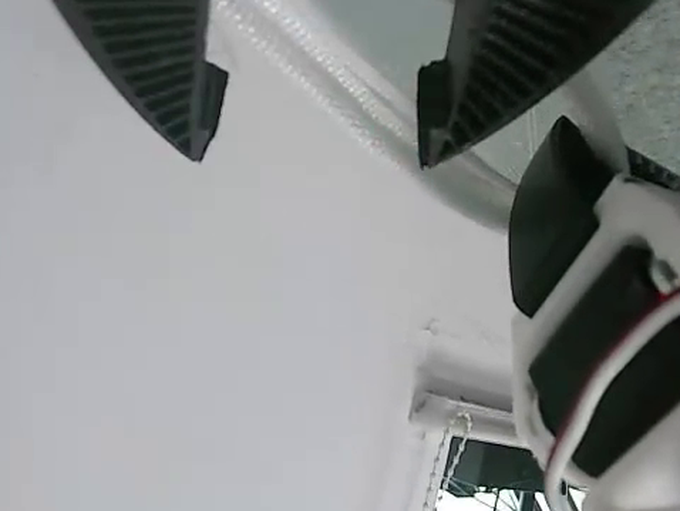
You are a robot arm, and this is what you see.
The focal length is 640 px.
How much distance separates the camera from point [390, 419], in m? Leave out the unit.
0.564

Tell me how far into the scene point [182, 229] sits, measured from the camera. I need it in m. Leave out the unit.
0.445

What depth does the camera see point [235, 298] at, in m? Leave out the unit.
0.470

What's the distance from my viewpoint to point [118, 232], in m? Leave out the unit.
0.417

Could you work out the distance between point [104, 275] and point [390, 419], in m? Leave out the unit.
0.280

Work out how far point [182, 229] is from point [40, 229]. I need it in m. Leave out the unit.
0.090

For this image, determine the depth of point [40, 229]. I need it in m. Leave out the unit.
0.388

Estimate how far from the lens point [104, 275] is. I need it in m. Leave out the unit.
0.411

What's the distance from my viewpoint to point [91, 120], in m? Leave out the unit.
0.407

